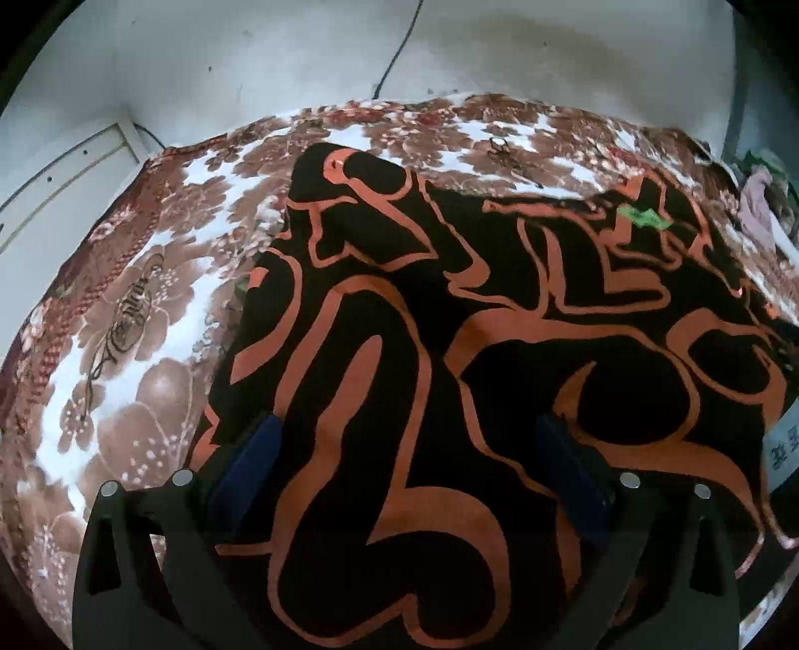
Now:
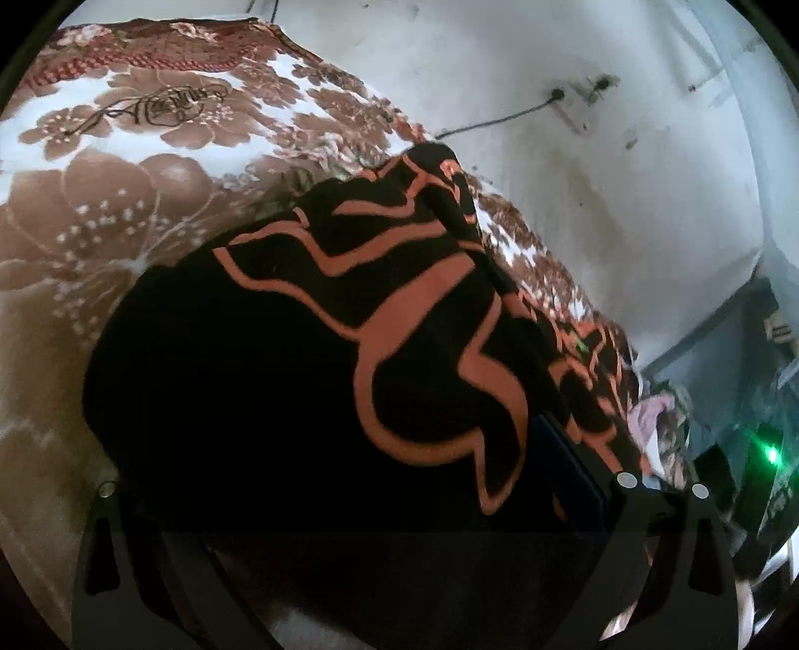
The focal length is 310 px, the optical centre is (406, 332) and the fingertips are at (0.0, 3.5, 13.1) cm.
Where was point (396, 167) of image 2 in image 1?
[291, 217]
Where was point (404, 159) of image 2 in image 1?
[288, 203]
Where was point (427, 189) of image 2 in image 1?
[325, 219]
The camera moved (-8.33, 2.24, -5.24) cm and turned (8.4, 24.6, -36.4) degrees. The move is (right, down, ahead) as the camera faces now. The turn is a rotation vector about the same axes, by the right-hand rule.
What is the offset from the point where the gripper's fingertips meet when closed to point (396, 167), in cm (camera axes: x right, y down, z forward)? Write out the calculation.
Same point in image 1: (291, 217)
Lens distortion: noticeable, but triangulation still works here
Without the rotation = (291, 217) rotated by (-8.4, -24.6, 36.4) degrees = (229, 148)
Disparity in x = 229 - 396 = -167 px
Pixels from centre = 229 - 406 = -177 px
Depth = (focal length * move right - pixels from centre * move ahead) / disparity = (310 * (-8.33) - (-177) * (-5.24)) / (-167) = (-2582.3 - 927.48) / (-167) = -3509.78 / (-167) = 21.0 cm
Right of the camera ~ -0.7 cm
Down from the camera ~ -12.5 cm
Offset = (right, down, depth) - fingertips = (-0.7, -12.5, 21.0) - (0.0, 3.5, 13.1) = (-0.7, -16.0, 7.9) cm
Is that point where the fingertips would close? no
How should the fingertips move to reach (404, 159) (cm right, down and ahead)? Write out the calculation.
Same point in image 1: (288, 203)
Lens distortion: noticeable, but triangulation still works here
Without the rotation = (288, 203) rotated by (-8.4, -24.6, 36.4) degrees = (237, 135)
Disparity in x = 237 - 404 = -167 px
Pixels from centre = 237 - 406 = -169 px
Depth = (focal length * move right - pixels from centre * move ahead) / disparity = (310 * (-8.33) - (-169) * (-5.24)) / (-167) = (-2582.3 - 885.56) / (-167) = -3467.86 / (-167) = 20.8 cm
Right of the camera ~ -0.1 cm
Down from the camera ~ -13.1 cm
Offset = (right, down, depth) - fingertips = (-0.1, -13.1, 20.8) - (0.0, 3.5, 13.1) = (-0.1, -16.6, 7.7) cm
Is that point where the fingertips would close? no
